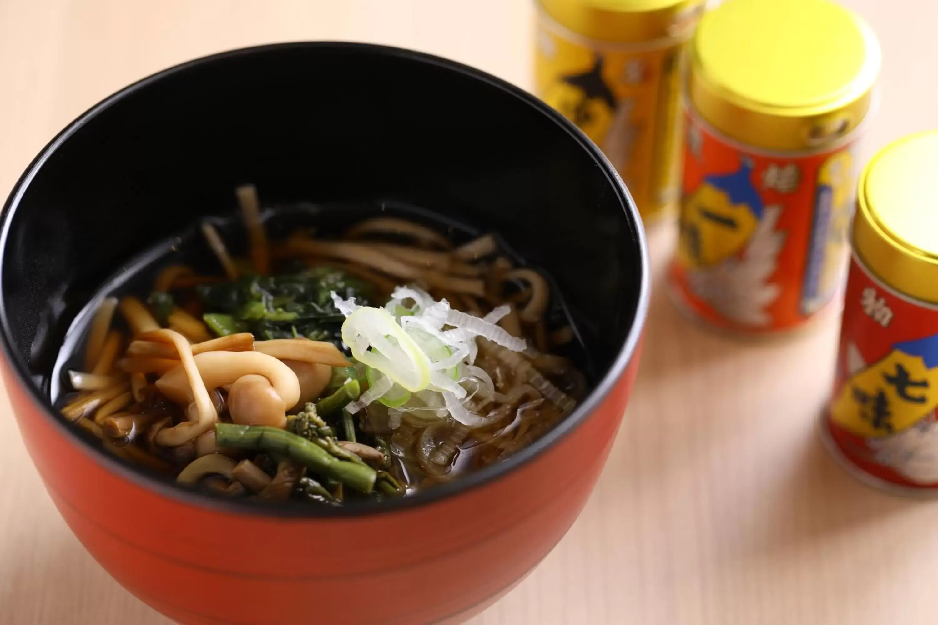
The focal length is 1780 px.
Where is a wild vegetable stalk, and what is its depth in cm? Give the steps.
Position in the image: (295, 452)
Edge pixels: (215, 425), (374, 480)
Apparent size = sqrt((374 - 215)**2 + (480 - 425)**2) = 168 px
Real size ~ 3.2 cm
Depth = focal length * real size / apparent size = 1780 * 3.2 / 168 = 33.9 cm
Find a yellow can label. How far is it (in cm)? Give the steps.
Position in the image: (619, 106)
Edge pixels: (542, 16), (677, 198)
Apparent size = sqrt((677 - 542)**2 + (198 - 16)**2) = 227 px
Real size ~ 5.6 cm
Depth = focal length * real size / apparent size = 1780 * 5.6 / 227 = 43.9 cm
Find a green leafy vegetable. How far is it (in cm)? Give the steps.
Position in the image: (282, 305)
Edge pixels: (205, 308), (372, 293)
Apparent size = sqrt((372 - 205)**2 + (308 - 293)**2) = 168 px
Real size ~ 3.6 cm
Depth = focal length * real size / apparent size = 1780 * 3.6 / 168 = 38.1 cm
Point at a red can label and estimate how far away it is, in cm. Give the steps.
Position in the image: (761, 232)
Edge pixels: (751, 331), (768, 153)
Apparent size = sqrt((768 - 751)**2 + (331 - 153)**2) = 179 px
Real size ~ 4.2 cm
Depth = focal length * real size / apparent size = 1780 * 4.2 / 179 = 41.8 cm
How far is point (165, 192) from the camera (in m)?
0.394
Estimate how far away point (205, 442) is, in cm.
34.3
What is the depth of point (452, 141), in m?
0.393
